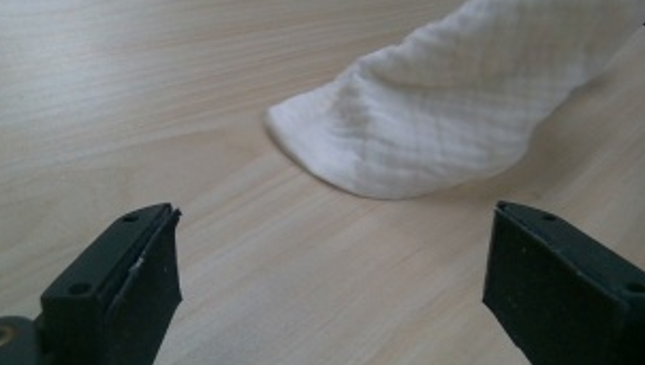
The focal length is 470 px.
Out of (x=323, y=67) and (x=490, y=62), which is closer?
(x=490, y=62)

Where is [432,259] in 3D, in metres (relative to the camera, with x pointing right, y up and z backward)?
(0.045, -0.032, -0.195)

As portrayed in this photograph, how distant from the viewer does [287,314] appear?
15.7cm

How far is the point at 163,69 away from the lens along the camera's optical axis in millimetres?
221

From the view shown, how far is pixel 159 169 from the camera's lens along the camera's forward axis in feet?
0.590

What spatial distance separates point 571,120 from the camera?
32.1 cm

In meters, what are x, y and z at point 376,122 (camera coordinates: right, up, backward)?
(0.026, 0.029, -0.227)

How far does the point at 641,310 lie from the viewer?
0.066 metres

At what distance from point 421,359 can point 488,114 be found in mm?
119

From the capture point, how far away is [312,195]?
197 millimetres

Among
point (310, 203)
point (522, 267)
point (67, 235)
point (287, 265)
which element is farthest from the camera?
point (310, 203)

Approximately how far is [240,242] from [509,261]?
4.04 inches

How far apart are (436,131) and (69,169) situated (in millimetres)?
160

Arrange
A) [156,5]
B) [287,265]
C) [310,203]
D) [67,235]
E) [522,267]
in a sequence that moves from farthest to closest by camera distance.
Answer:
[156,5]
[310,203]
[287,265]
[67,235]
[522,267]

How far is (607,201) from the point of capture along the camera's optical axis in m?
0.267

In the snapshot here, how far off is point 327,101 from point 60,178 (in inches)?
5.23

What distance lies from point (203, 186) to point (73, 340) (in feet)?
0.396

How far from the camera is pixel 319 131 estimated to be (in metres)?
0.227

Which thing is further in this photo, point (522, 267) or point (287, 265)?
point (287, 265)

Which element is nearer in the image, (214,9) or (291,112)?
(291,112)

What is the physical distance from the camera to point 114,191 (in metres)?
0.166

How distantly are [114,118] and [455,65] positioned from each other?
15.3cm

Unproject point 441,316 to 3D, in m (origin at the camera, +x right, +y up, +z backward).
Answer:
(0.044, -0.051, -0.177)
